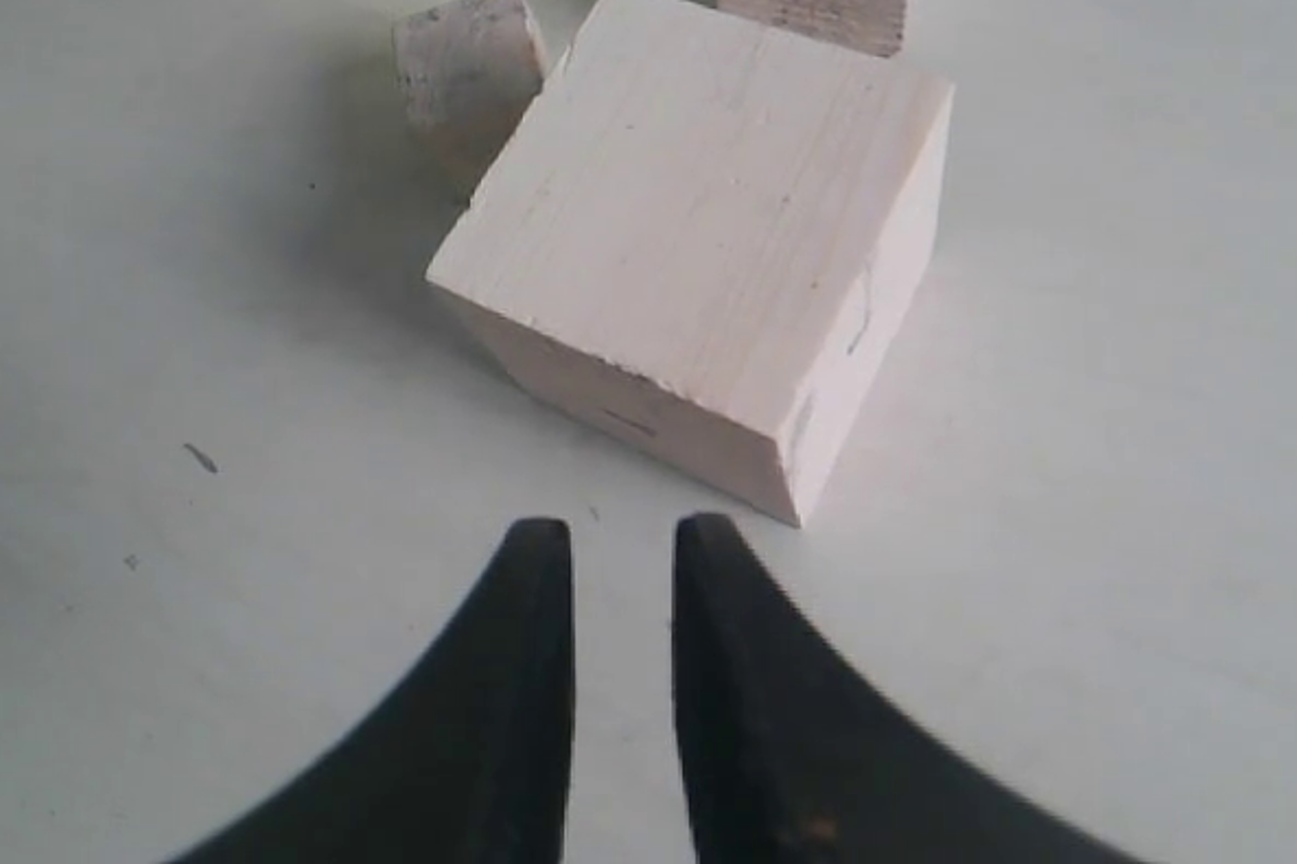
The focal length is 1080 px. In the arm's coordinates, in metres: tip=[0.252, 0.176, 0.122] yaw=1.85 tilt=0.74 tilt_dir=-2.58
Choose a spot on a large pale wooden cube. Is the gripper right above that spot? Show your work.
Large pale wooden cube: at (692, 246)
Where the gripper would land: (757, 649)
Gap right in the picture ~ -0.002 m
Gap up in the picture ~ 0.072 m
Picture right, in the arm's axes = (cos(yaw), sin(yaw)) = (cos(1.85), sin(1.85)) = (-0.276, 0.961)
Picture up, in the arm's axes = (-sin(yaw), cos(yaw)) = (-0.961, -0.276)
Move = gap right * picture right + gap up * picture up = -0.002 * (-0.276, 0.961) + 0.072 * (-0.961, -0.276) = (-0.069, -0.022) m
Goal = tip + move = (0.252, 0.176) + (-0.069, -0.022) = (0.183, 0.154) m
Length of the move = sqrt((-0.069)**2 + (-0.022)**2) = 0.072 m
Lined up (within 0.02 m)? 0.072 >= 0.02, so no
